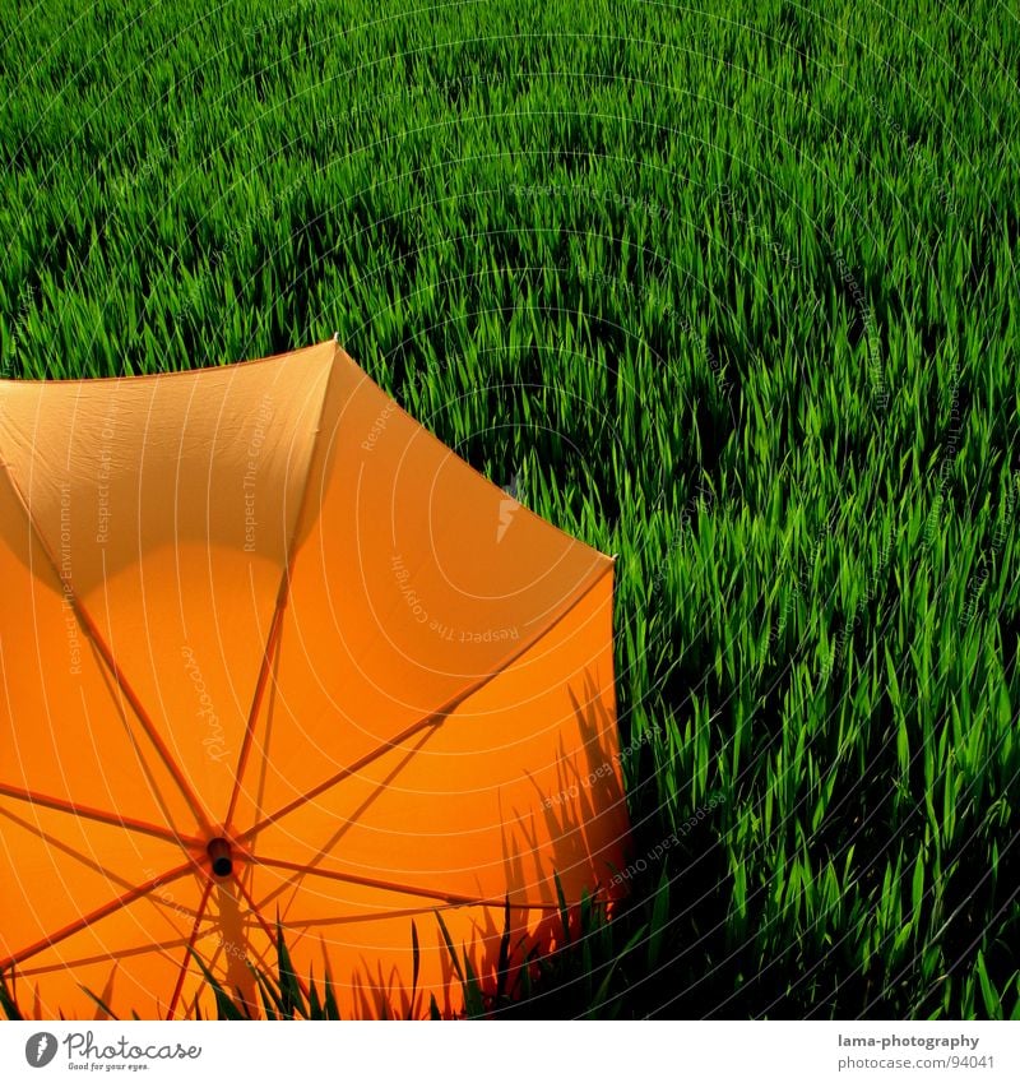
Depth-wise, the point at (x=383, y=586) or the point at (x=849, y=591): which comes first? The point at (x=383, y=586) is closer.
Depth to the umbrella rib at (x=282, y=604), please. That's 1.52 m.
For the log: distance between the point at (x=849, y=591) and the umbrella rib at (x=282, y=604)? My estimate is 0.71 m.
